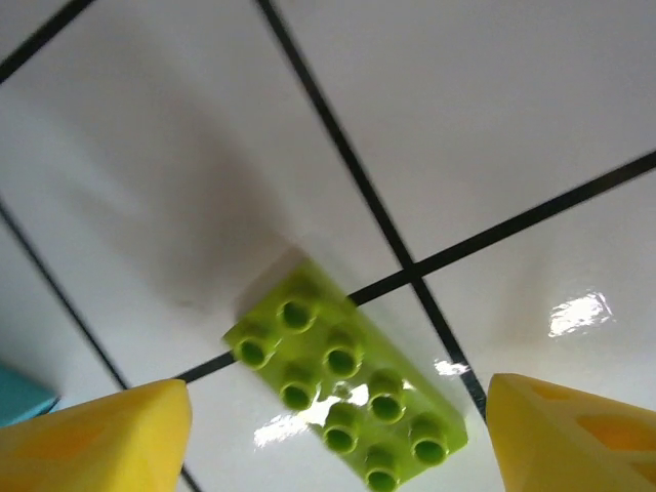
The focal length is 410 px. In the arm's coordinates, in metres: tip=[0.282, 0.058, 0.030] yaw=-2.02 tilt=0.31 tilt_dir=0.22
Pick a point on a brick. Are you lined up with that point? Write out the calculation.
Brick: at (343, 395)
Where the gripper would land: (342, 381)
Error right in the image ≈ 0.000 m
Error up in the image ≈ -0.007 m
Image right, in the arm's axes = (cos(yaw), sin(yaw)) = (cos(-2.02), sin(-2.02)) = (-0.434, -0.901)
Image up, in the arm's axes = (-sin(yaw), cos(yaw)) = (0.901, -0.434)
Move = error right · image right + error up · image up = 0.000 · (-0.434, -0.901) + (-0.007) · (0.901, -0.434) = (-0.006, 0.003) m
Goal = tip + move = (0.282, 0.058) + (-0.006, 0.003) = (0.276, 0.061) m
Distance to move = √((-0.006)² + 0.003²) = 0.007 m
Lined up (within 0.02 m)? 0.007 < 0.02, so yes
